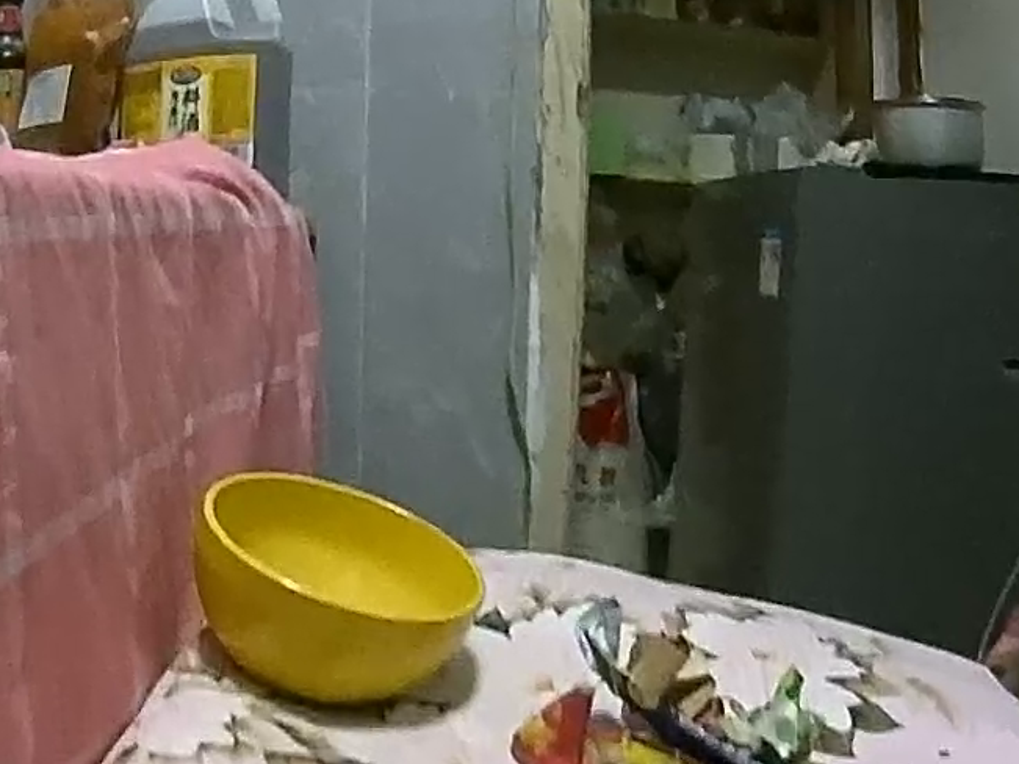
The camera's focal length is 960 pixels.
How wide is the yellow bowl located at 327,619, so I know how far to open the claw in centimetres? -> 12 cm
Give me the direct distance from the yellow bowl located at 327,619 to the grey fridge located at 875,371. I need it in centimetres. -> 108 cm
